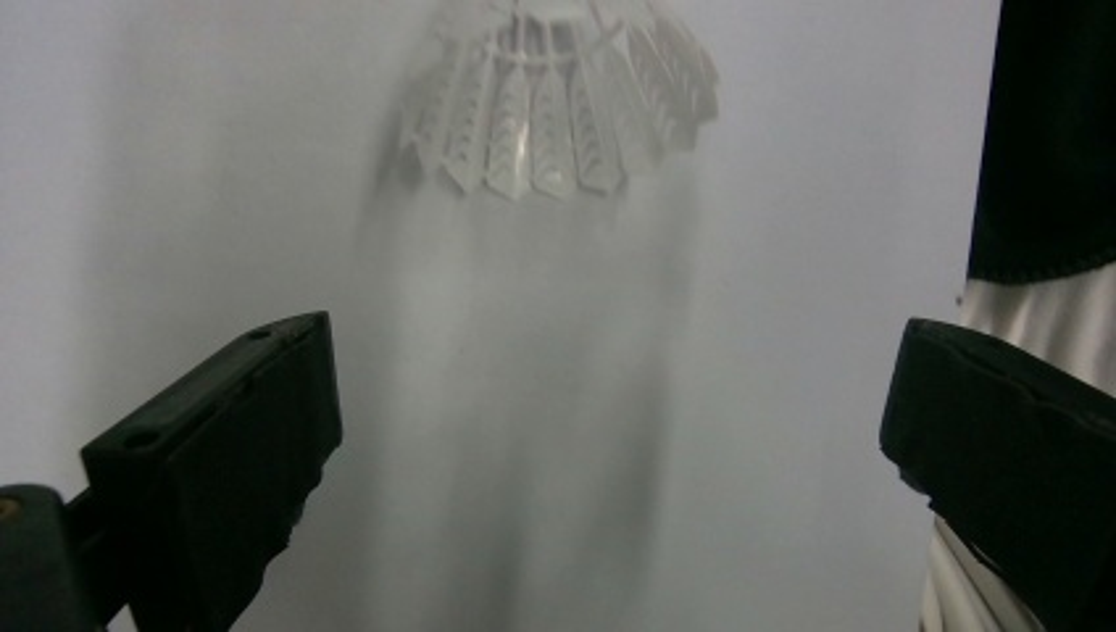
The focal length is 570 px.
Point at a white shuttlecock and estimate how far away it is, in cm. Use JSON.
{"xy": [564, 88], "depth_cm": 14.8}
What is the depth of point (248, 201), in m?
0.138
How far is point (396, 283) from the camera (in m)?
0.144
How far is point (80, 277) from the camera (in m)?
0.134
